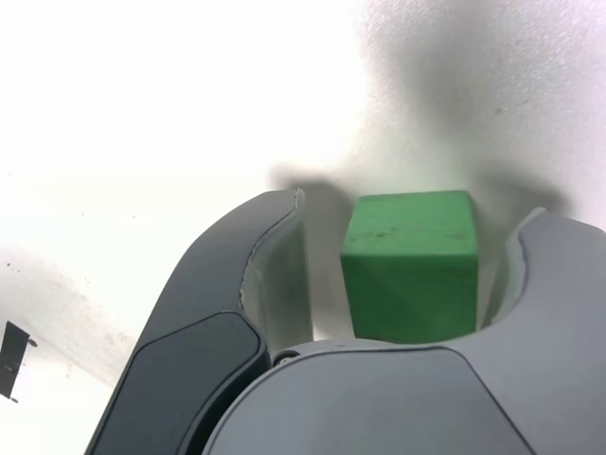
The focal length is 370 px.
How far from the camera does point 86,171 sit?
181 millimetres

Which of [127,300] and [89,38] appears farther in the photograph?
[127,300]

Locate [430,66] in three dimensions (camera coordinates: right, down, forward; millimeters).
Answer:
(41, -51, 117)

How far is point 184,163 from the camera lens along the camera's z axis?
16.3 centimetres

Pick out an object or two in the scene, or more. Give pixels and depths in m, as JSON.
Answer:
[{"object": "green cube", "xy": [407, 257], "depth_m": 0.113}]

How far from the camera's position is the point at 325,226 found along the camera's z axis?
16.0 cm

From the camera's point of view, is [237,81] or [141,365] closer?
[141,365]

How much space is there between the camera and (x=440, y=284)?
114 mm

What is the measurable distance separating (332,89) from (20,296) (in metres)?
0.269

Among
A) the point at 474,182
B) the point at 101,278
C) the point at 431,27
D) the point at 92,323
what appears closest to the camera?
the point at 431,27

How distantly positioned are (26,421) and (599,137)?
535 millimetres

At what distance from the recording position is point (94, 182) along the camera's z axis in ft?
0.604

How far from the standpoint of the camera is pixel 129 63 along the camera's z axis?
0.476 ft

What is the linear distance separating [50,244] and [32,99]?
91mm

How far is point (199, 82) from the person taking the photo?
0.141 m

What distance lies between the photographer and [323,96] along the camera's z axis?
13.1 centimetres

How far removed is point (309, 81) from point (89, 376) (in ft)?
0.987

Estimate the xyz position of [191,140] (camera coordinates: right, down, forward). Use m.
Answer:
(-0.046, -0.037, 0.156)
